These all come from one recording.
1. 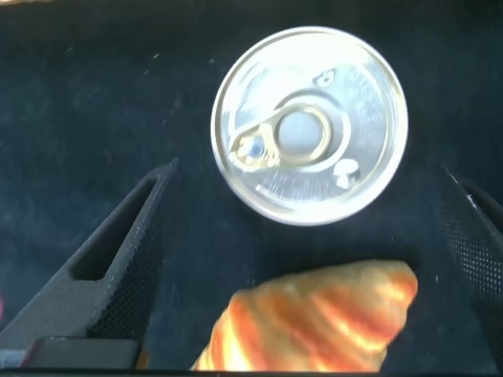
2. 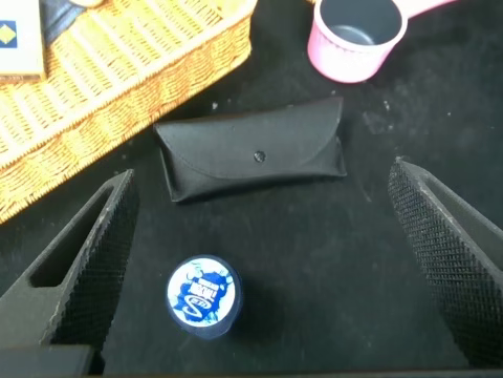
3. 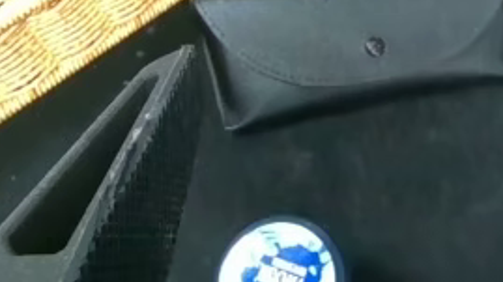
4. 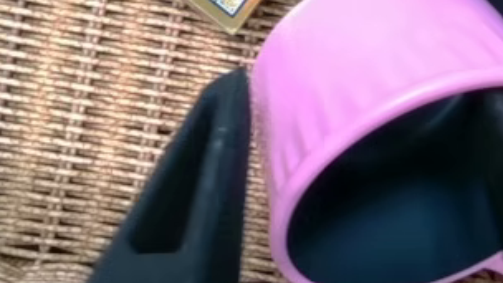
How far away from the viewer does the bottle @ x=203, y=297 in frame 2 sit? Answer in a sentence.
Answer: The bottle @ x=203, y=297 in frame 2 sits 8.0 inches from the camera.
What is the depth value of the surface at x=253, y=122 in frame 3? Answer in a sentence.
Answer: Measured from the camera, the surface at x=253, y=122 in frame 3 is 12.4 inches away.
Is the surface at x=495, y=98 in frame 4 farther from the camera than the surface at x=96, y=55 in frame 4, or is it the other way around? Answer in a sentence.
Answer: Of the surface at x=495, y=98 in frame 4 and the surface at x=96, y=55 in frame 4, the more remote from the camera is the surface at x=96, y=55 in frame 4.
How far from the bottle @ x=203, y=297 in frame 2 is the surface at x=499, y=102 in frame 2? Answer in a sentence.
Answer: The Euclidean distance from the surface at x=499, y=102 in frame 2 to the bottle @ x=203, y=297 in frame 2 measures 14.4 inches.
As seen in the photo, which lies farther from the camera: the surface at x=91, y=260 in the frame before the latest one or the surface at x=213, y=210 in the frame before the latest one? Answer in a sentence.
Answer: From the camera's viewpoint, the farther of the surface at x=91, y=260 in the frame before the latest one and the surface at x=213, y=210 in the frame before the latest one is the surface at x=213, y=210 in the frame before the latest one.
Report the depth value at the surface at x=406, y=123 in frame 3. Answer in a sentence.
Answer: Along the camera's viewing axis, the surface at x=406, y=123 in frame 3 is 12.3 inches out.
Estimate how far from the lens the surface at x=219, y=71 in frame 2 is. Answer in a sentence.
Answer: Relative to the camera, the surface at x=219, y=71 in frame 2 sits at a depth of 13.7 inches.
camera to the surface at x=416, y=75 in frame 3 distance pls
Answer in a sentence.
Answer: Judging by eye, the surface at x=416, y=75 in frame 3 is 11.7 inches from the camera.
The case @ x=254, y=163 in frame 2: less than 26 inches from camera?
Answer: yes
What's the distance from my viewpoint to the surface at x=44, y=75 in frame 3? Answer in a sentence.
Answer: The camera sees the surface at x=44, y=75 in frame 3 at a depth of 13.1 inches.
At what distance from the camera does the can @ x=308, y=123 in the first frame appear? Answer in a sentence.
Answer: The can @ x=308, y=123 in the first frame has a depth from the camera of 4.5 inches.
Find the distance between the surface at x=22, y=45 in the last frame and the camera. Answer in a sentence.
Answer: The camera is separated from the surface at x=22, y=45 in the last frame by 8.1 inches.
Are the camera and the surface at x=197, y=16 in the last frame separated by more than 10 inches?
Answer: no
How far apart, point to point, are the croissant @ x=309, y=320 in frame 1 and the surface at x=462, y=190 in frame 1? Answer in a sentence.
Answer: The vector from the croissant @ x=309, y=320 in frame 1 to the surface at x=462, y=190 in frame 1 has a length of 3.2 inches.
